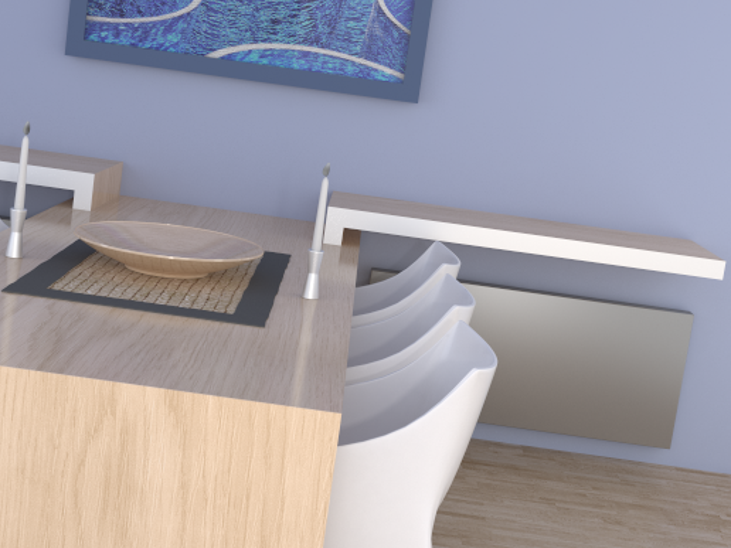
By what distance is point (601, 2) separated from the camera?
14.4 feet

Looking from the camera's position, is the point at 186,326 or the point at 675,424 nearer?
the point at 186,326

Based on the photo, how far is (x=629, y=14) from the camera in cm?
439

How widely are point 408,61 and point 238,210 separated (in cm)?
81

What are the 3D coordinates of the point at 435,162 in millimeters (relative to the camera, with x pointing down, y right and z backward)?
(-401, 251, -4491)

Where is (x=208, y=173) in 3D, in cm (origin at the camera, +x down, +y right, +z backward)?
(-36, -56, -451)

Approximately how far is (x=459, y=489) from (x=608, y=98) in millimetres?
1472

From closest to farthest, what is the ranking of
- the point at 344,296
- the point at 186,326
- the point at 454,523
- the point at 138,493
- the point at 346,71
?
1. the point at 138,493
2. the point at 186,326
3. the point at 344,296
4. the point at 454,523
5. the point at 346,71

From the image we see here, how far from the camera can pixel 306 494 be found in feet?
7.42

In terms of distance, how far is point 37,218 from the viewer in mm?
3786

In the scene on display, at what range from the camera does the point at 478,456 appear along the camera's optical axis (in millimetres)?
4460

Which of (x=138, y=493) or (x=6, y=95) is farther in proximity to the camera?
(x=6, y=95)

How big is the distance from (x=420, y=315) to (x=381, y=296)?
0.60 m

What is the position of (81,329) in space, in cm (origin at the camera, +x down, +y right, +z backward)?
(11, -58, -256)

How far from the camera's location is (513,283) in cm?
457

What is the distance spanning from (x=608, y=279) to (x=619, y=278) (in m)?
0.04

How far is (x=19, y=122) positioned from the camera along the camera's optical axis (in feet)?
14.7

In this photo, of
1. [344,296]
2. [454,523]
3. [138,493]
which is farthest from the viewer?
[454,523]

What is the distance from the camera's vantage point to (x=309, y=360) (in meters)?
2.57

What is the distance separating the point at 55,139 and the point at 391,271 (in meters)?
1.30

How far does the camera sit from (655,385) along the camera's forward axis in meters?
4.55

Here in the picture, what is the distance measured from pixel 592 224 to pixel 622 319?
1.16 ft

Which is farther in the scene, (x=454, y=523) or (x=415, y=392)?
(x=454, y=523)
